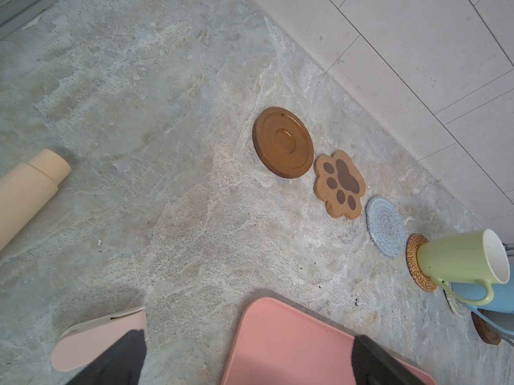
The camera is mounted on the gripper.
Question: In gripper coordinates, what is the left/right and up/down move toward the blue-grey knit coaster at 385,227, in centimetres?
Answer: right: 25 centimeters / down: 13 centimeters

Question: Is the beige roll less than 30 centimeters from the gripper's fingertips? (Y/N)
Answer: Y

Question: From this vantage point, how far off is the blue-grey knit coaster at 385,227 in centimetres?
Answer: 42 centimeters

